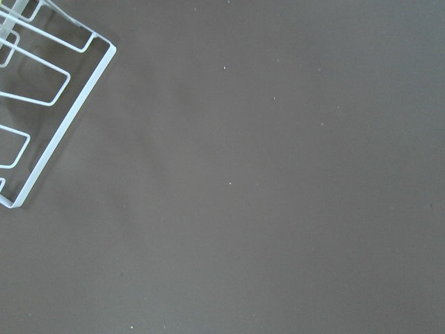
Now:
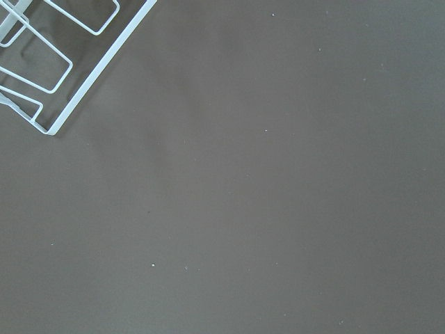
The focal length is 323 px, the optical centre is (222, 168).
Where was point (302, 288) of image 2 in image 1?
out of view
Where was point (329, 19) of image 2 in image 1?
[280, 67]
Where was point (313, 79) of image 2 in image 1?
[270, 128]
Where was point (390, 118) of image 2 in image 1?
[350, 160]
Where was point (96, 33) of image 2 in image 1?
[49, 103]
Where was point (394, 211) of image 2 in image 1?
[363, 253]
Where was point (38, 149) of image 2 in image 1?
[6, 223]
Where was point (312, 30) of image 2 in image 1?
[265, 79]
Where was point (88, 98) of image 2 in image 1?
[50, 167]
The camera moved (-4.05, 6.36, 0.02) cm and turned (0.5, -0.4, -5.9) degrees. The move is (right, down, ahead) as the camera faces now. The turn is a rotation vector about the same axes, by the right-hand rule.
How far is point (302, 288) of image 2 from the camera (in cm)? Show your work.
In image 1: out of view, so can't triangulate
Depth ≈ 35.7 cm
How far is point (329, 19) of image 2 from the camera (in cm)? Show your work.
In image 1: (280, 67)
Lens distortion: small
Corrected for the turn = (280, 67) rotated by (-0.5, 0.4, 5.9) degrees = (292, 77)
Shift in y = 77 − 19 = 58 px
Pixels from centre = 77 − 168 = -91 px
Depth = (focal length × move down − pixels from centre × move ahead) / shift = (323 × 6.36 − (-91) × 0.02) / 58 = (2054.28 − (-1.82)) / 58 = 2056.1 / 58 = 35.4 cm
